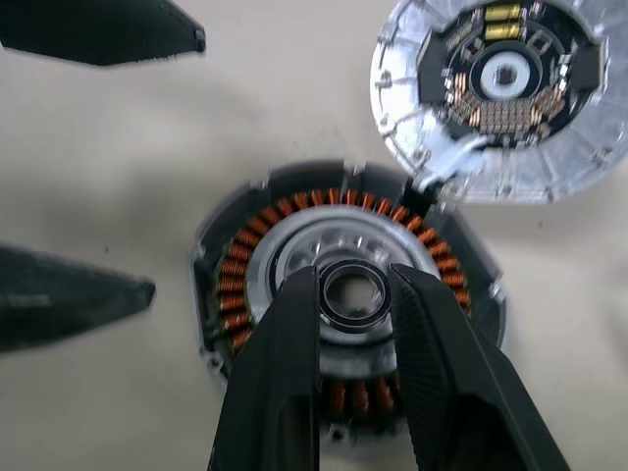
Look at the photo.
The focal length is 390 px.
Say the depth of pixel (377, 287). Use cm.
11.7

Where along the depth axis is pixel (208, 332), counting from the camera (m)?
0.106

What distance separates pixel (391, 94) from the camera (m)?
0.137

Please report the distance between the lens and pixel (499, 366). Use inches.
2.5

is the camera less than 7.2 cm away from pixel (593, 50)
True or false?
false

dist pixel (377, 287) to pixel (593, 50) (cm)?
10.2

